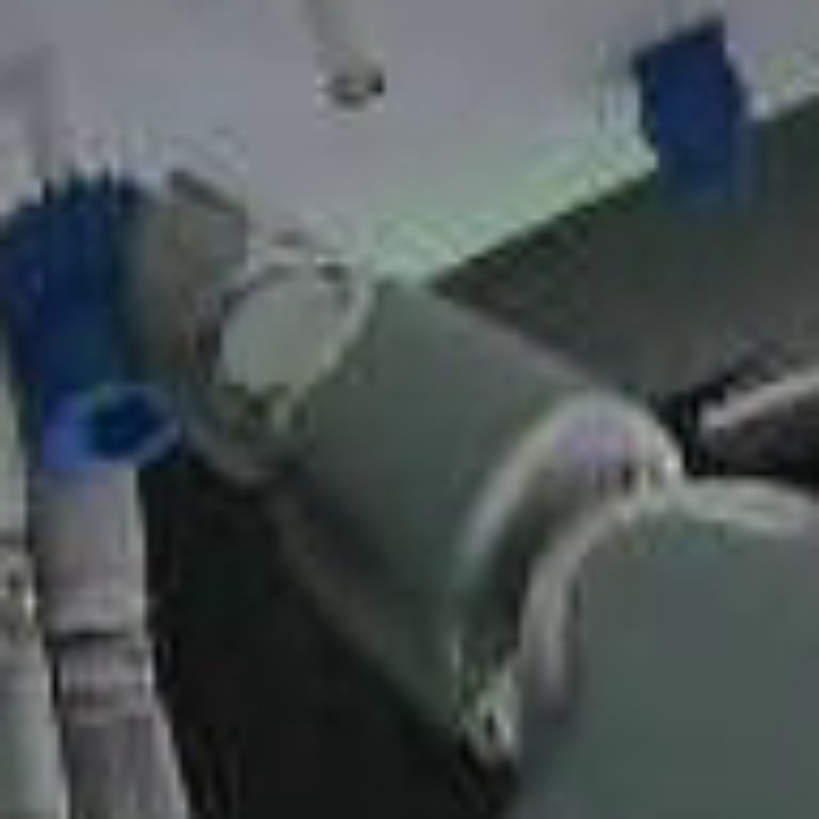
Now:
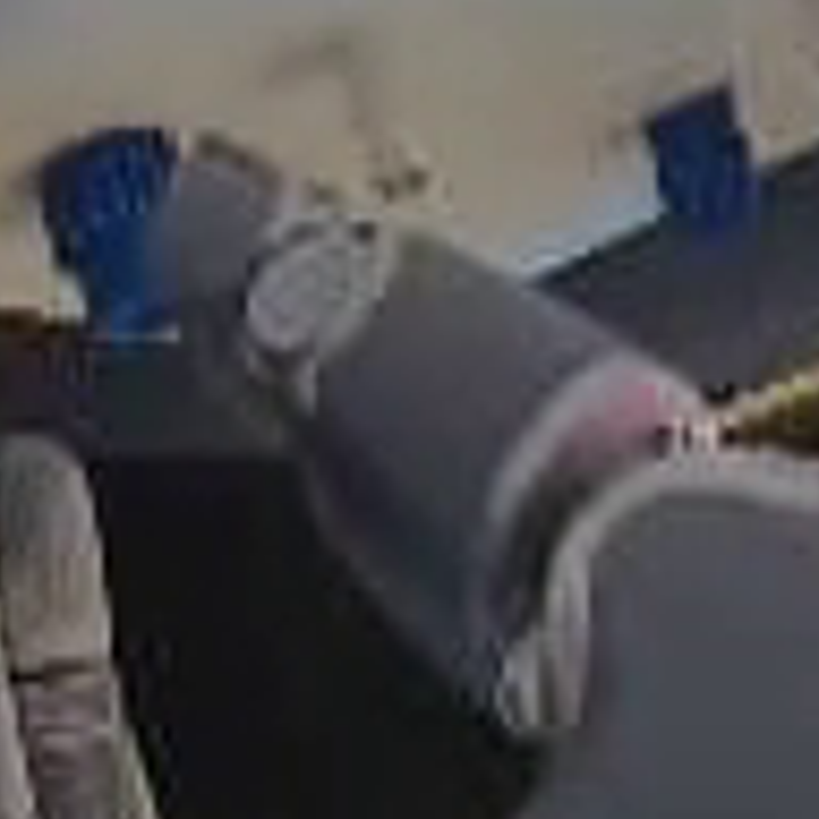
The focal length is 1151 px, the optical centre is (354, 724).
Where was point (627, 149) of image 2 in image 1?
[611, 84]
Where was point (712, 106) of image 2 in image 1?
[703, 42]
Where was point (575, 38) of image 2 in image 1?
out of view
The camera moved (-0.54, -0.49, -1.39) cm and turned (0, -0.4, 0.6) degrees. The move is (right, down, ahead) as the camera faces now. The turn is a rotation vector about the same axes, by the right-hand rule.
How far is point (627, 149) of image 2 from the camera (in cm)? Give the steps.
Same point in image 1: (611, 84)
Lens distortion: too large to triangulate
Depth by eye ≈ 22.6 cm
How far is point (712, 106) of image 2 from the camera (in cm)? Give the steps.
Same point in image 1: (703, 42)
Lens distortion: too large to triangulate
Depth by eye ≈ 20.6 cm
